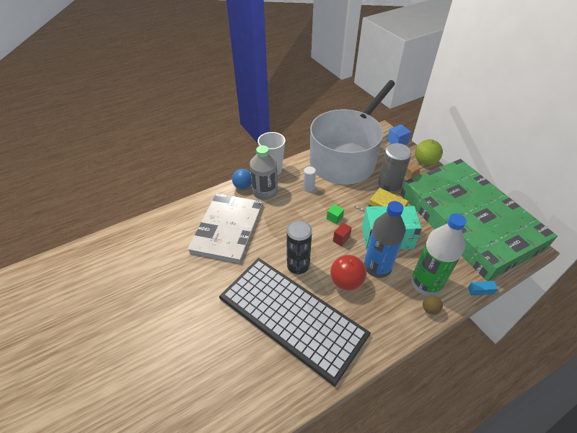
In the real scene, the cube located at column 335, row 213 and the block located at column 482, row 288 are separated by 37cm, point to point.
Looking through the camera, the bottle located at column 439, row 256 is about 75cm away.
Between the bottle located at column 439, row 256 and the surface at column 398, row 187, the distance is 34cm.
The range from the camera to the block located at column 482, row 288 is 83cm.
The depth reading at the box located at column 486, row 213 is 94cm.
